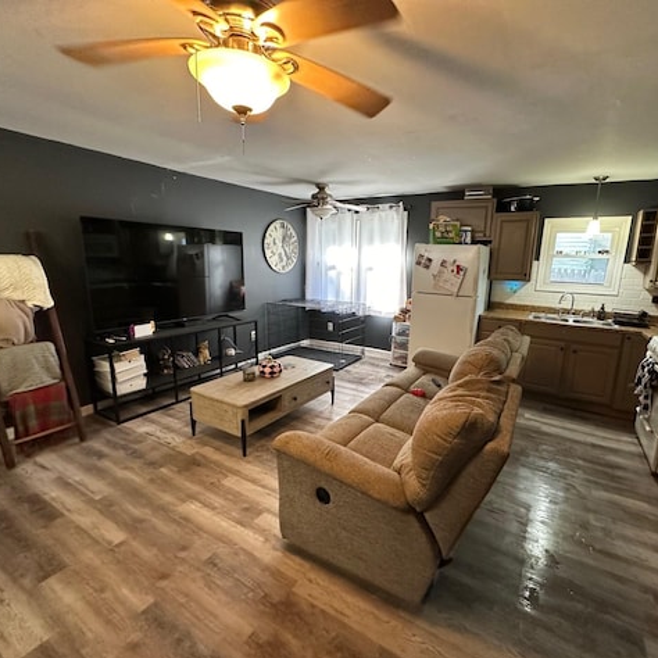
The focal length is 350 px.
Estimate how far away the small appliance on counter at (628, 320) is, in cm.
351.2
